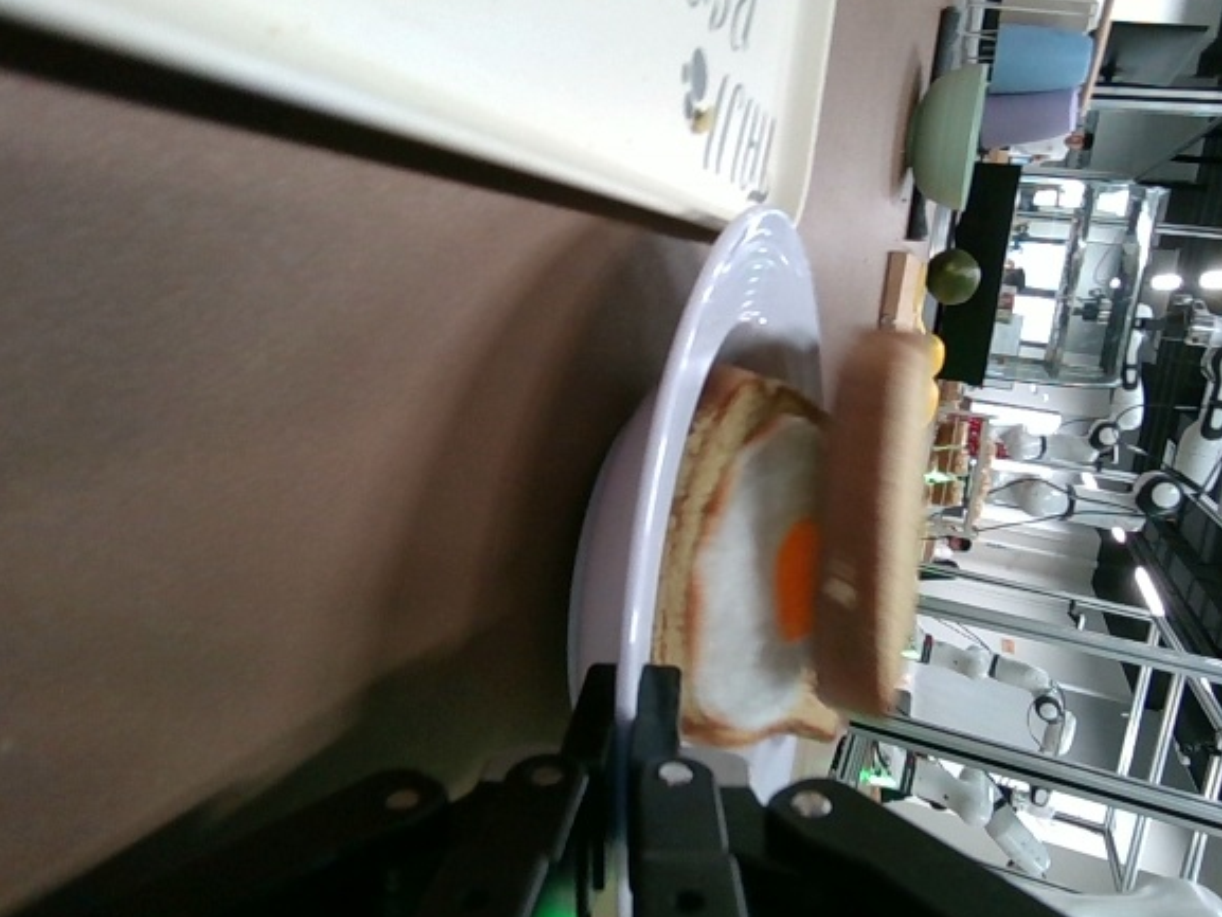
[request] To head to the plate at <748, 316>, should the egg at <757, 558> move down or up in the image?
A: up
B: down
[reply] A
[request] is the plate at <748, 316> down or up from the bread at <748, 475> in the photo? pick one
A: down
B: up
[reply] B
